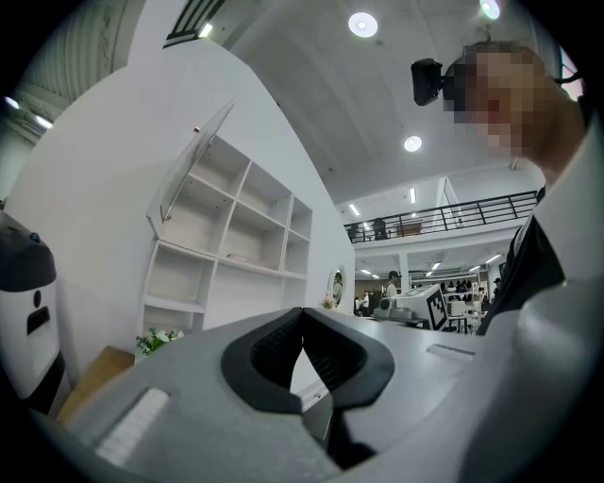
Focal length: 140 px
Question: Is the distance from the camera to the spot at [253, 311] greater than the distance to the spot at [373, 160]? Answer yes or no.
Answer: no

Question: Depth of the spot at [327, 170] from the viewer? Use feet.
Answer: 18.3 feet

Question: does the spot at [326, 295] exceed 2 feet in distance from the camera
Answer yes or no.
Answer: yes

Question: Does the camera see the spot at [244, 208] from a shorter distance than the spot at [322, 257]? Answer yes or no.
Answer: yes

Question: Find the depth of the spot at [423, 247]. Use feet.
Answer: 11.3 feet

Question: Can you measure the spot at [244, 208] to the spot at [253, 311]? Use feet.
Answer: 2.4 feet

